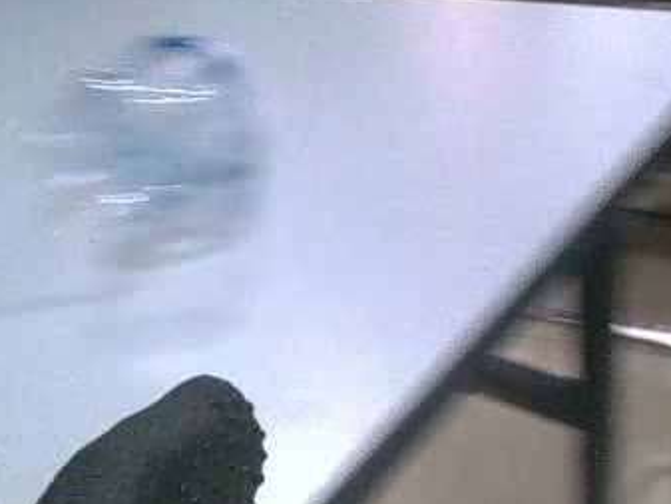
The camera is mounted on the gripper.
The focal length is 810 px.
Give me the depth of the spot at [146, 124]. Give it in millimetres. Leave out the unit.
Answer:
312
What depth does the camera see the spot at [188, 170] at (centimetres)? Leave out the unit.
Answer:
30.0
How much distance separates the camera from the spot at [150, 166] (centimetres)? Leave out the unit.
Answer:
30.3
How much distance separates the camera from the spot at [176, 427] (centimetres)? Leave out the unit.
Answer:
8.3
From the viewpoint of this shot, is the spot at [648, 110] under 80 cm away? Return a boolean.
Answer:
true
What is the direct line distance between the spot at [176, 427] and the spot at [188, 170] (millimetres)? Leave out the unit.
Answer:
225
